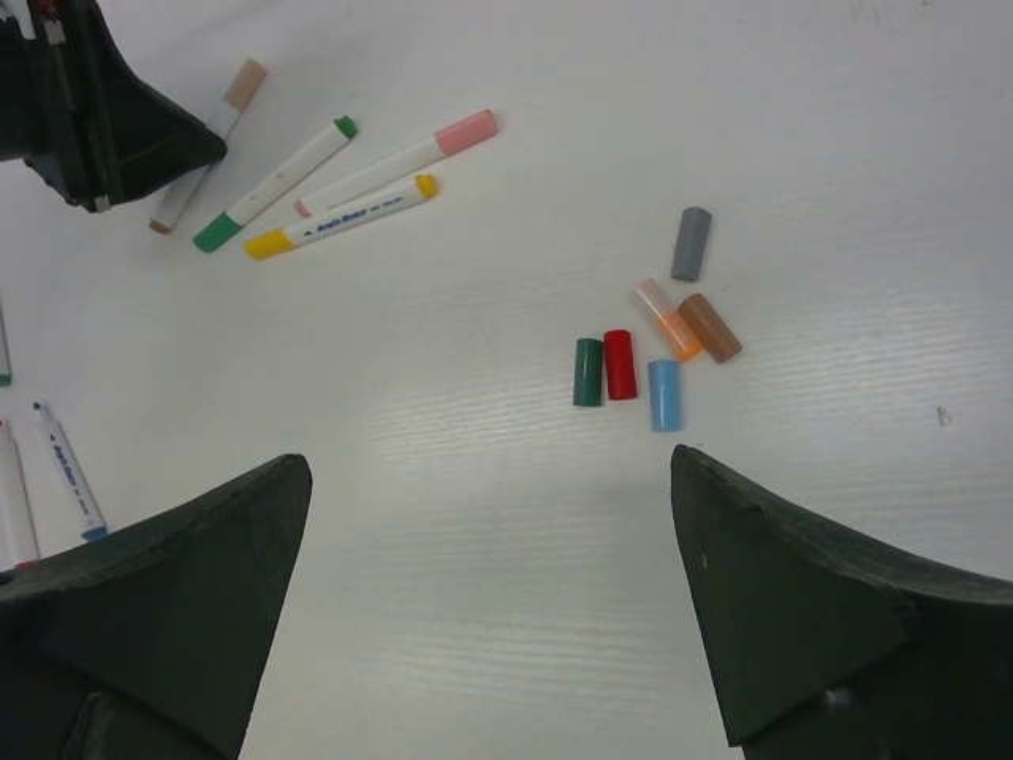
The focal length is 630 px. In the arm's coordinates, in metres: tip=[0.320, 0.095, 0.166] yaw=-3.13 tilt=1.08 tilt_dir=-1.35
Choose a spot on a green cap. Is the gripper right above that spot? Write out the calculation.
Green cap: pixel (223, 228)
Where the gripper would land: (615, 476)
Gap right in the image: about -0.227 m
Gap up in the image: about 0.150 m
Image right, in the arm's axes = (cos(yaw), sin(yaw)) = (cos(-3.13), sin(-3.13)) = (-1.000, -0.012)
Image up, in the arm's axes = (-sin(yaw), cos(yaw)) = (0.012, -1.000)
Move = gap right * image right + gap up * image up = -0.227 * (-1.000, -0.012) + 0.150 * (0.012, -1.000) = (0.229, -0.147) m
New position = tip + move = (0.320, 0.095) + (0.229, -0.147) = (0.549, -0.052) m
Distance to move = sqrt(0.229^2 + (-0.147)^2) = 0.272 m
Lined up (within 0.02 m)? 0.272 >= 0.02, so no
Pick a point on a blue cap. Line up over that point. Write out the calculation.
Blue cap: pixel (662, 371)
Where the gripper would land: (615, 476)
Gap right in the image: about 0.024 m
Gap up in the image: about 0.044 m
Image right, in the arm's axes = (cos(yaw), sin(yaw)) = (cos(-3.13), sin(-3.13)) = (-1.000, -0.012)
Image up, in the arm's axes = (-sin(yaw), cos(yaw)) = (0.012, -1.000)
Move = gap right * image right + gap up * image up = 0.024 * (-1.000, -0.012) + 0.044 * (0.012, -1.000) = (-0.023, -0.044) m
New position = tip + move = (0.320, 0.095) + (-0.023, -0.044) = (0.297, 0.051) m
Distance to move = sqrt((-0.023)^2 + (-0.044)^2) = 0.050 m
Lined up already (within 0.02 m)? 0.050 >= 0.02, so no
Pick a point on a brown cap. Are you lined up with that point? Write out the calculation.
Brown cap: pixel (698, 312)
Where the gripper would land: (615, 476)
Gap right in the image: about 0.041 m
Gap up in the image: about 0.068 m
Image right, in the arm's axes = (cos(yaw), sin(yaw)) = (cos(-3.13), sin(-3.13)) = (-1.000, -0.012)
Image up, in the arm's axes = (-sin(yaw), cos(yaw)) = (0.012, -1.000)
Move = gap right * image right + gap up * image up = 0.041 * (-1.000, -0.012) + 0.068 * (0.012, -1.000) = (-0.040, -0.068) m
New position = tip + move = (0.320, 0.095) + (-0.040, -0.068) = (0.280, 0.027) m
Distance to move = sqrt((-0.040)^2 + (-0.068)^2) = 0.079 m
Lined up (within 0.02 m)? 0.079 >= 0.02, so no
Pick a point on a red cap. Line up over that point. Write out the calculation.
Red cap: pixel (621, 364)
Where the gripper would land: (615, 476)
Gap right in the image: about 0.006 m
Gap up in the image: about 0.048 m
Image right, in the arm's axes = (cos(yaw), sin(yaw)) = (cos(-3.13), sin(-3.13)) = (-1.000, -0.012)
Image up, in the arm's axes = (-sin(yaw), cos(yaw)) = (0.012, -1.000)
Move = gap right * image right + gap up * image up = 0.006 * (-1.000, -0.012) + 0.048 * (0.012, -1.000) = (-0.005, -0.048) m
New position = tip + move = (0.320, 0.095) + (-0.005, -0.048) = (0.315, 0.047) m
Distance to move = sqrt((-0.005)^2 + (-0.048)^2) = 0.048 m
Lined up already (within 0.02 m)? 0.048 >= 0.02, so no
